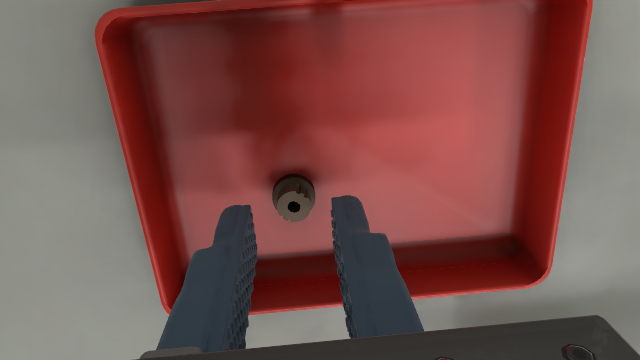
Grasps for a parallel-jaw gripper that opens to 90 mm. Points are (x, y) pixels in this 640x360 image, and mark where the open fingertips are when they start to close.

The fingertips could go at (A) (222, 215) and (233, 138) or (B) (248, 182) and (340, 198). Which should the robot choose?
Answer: B

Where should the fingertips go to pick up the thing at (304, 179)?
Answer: [[246, 188], [341, 192]]

